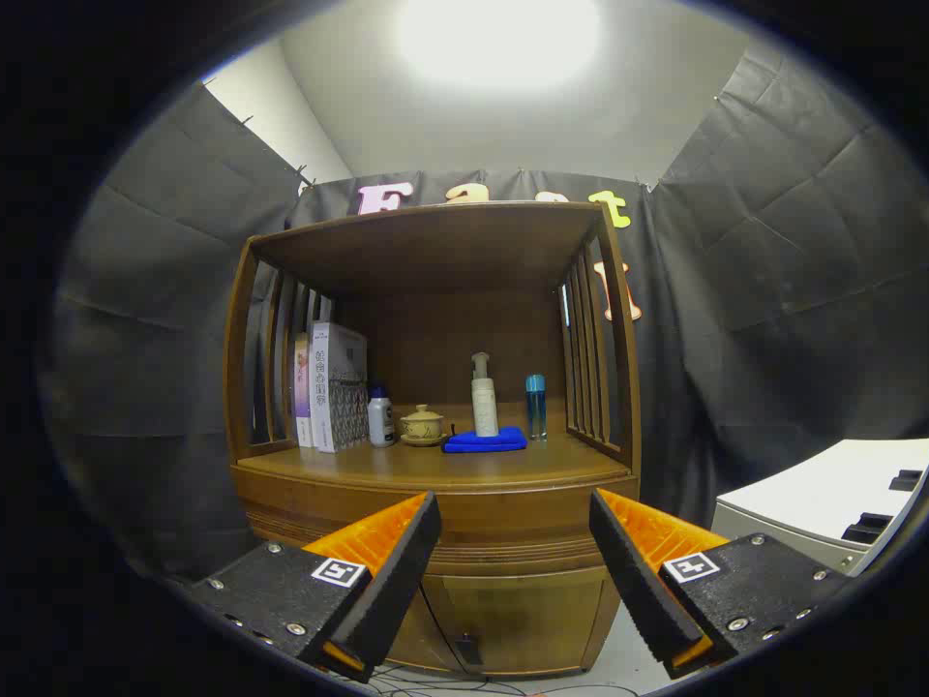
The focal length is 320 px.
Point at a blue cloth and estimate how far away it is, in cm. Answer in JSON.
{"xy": [464, 441], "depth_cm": 50.6}
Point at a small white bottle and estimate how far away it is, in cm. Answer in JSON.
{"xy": [482, 383], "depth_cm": 59.9}
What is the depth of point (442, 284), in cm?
64.5
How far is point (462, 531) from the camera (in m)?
0.306
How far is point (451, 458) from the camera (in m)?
0.458
